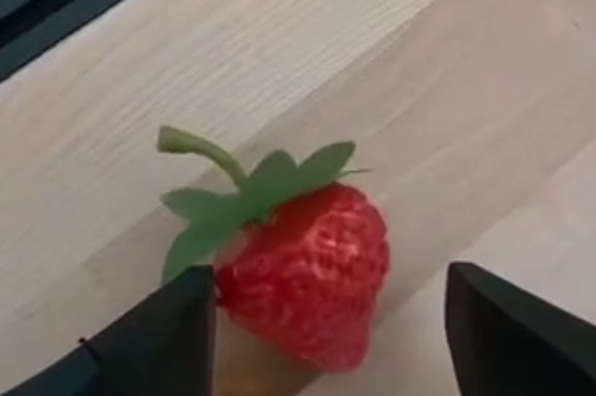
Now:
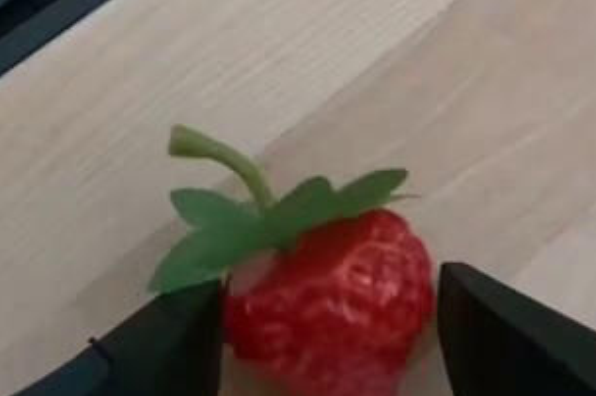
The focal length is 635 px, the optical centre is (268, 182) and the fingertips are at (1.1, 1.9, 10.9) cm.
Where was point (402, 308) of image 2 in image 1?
[363, 265]
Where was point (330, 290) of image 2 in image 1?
[303, 253]
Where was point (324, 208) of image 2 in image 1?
[292, 183]
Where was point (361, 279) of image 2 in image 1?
[327, 242]
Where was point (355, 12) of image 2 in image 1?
[335, 18]
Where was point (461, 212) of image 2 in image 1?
[423, 193]
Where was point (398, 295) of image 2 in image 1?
[359, 253]
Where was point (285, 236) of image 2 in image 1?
[262, 209]
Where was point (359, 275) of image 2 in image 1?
[325, 239]
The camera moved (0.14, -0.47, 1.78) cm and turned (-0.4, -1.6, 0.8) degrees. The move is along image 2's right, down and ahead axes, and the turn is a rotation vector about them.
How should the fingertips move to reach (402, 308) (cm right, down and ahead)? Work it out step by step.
In image 1: (363, 265)
Lens distortion: small
With the camera's turn undone = (363, 265) rotated by (0.4, 1.6, -0.8) degrees = (382, 259)
Shift in y = 259 - 308 = -49 px
Pixels from centre = 259 - 182 = 77 px
Depth = (focal length × move down - pixels from centre × move ahead) / shift = (635 × (-0.47) - 77 × 1.78) / (-49) = (-298.45 - 137.06) / (-49) = -435.51 / (-49) = 8.9 cm
Right of the camera = (x - centre x) × depth / focal length = (402 - 268) × 8.9 / 635 = 1.9 cm
Down from the camera = (y - centre y) × depth / focal length = (308 - 182) × 8.9 / 635 = 1.8 cm
Offset = (right, down, depth) - fingertips = (1.9, 1.8, 8.9) - (1.1, 1.9, 10.9) = (0.8, -0.1, -2.0) cm
Between the fingers? yes
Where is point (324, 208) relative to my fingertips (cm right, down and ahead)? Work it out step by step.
In image 1: (292, 183)
Lens distortion: small
With the camera's turn undone = (292, 183) rotated by (0.4, 1.6, -0.8) degrees = (310, 178)
Shift in y = 178 - 208 = -30 px
Pixels from centre = 178 - 182 = -4 px
Depth = (focal length × move down - pixels from centre × move ahead) / shift = (635 × (-0.47) - (-4) × 1.78) / (-30) = (-298.45 - (-7.12)) / (-30) = -291.33 / (-30) = 9.7 cm
Right of the camera = (x - centre x) × depth / focal length = (324 - 268) × 9.7 / 635 = 0.9 cm
Down from the camera = (y - centre y) × depth / focal length = (208 - 182) × 9.7 / 635 = 0.4 cm
Offset = (right, down, depth) - fingertips = (0.9, 0.4, 9.7) - (1.1, 1.9, 10.9) = (-0.2, -1.5, -1.2) cm
Between the fingers? maybe
